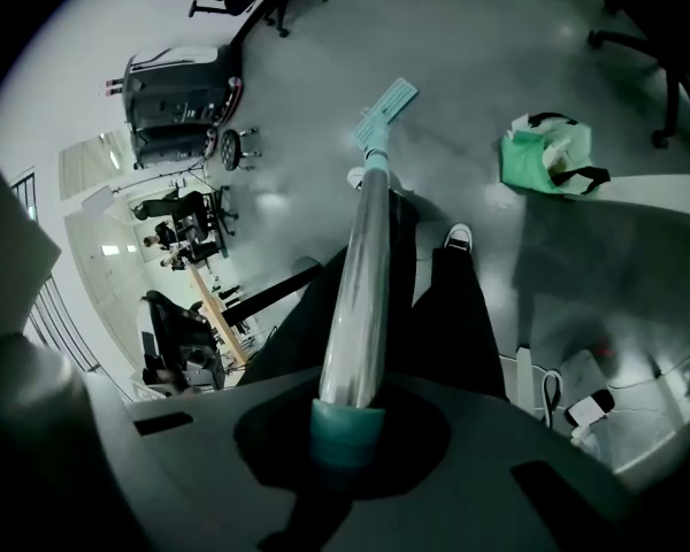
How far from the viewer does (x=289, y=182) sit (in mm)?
1114

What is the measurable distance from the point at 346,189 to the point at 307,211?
35.7cm

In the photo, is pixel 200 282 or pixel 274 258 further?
pixel 274 258

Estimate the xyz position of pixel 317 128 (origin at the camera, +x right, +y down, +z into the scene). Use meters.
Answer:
(-0.156, -0.835, 0.802)

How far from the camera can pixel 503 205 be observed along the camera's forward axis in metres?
0.477

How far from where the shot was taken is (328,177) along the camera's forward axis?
35.76 inches

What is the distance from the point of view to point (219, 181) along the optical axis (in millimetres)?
1927

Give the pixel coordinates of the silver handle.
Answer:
(360, 282)

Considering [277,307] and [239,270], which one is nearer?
[277,307]

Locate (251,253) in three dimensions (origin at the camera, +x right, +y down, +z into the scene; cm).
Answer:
(-118.6, -28.5, 203.8)

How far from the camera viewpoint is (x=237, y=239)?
2.181 m

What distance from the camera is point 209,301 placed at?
1.943 ft

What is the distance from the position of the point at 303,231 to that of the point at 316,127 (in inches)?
27.09

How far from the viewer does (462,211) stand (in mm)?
582

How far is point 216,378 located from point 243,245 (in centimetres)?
230.6

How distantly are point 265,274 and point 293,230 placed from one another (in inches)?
37.87

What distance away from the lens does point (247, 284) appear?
2702 mm
